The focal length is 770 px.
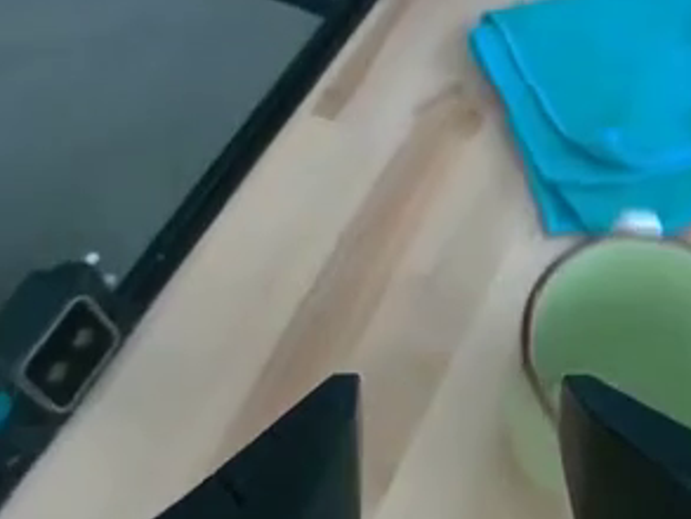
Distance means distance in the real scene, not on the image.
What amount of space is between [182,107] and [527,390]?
1.380 metres

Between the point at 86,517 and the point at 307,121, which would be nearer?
the point at 86,517

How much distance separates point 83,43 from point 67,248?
1.651 ft

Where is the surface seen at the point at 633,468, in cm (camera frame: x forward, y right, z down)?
(8.1, 3.1, 2.3)

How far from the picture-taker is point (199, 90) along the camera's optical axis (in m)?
1.556

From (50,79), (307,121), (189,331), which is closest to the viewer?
(189,331)

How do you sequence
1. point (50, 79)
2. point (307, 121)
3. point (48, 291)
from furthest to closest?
point (50, 79), point (307, 121), point (48, 291)

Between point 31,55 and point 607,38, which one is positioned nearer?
point 607,38

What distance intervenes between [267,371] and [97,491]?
0.287ft

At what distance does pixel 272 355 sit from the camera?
361 mm

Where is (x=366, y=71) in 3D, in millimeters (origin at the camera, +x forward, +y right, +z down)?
(448, 13, -108)

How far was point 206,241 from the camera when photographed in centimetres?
39.4

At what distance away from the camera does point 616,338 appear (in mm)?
264

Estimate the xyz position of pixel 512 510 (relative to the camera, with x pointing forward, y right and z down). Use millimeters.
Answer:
(317, 71, 106)

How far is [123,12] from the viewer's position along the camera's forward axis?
5.513 feet

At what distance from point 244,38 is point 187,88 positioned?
0.171m

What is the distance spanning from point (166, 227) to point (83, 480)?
12.9cm

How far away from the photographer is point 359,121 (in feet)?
1.410

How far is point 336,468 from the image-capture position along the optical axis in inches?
3.03

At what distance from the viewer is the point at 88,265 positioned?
13.45 inches

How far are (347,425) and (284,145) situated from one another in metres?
0.349

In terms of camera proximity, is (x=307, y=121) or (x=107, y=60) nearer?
(x=307, y=121)

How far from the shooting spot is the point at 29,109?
1.551m
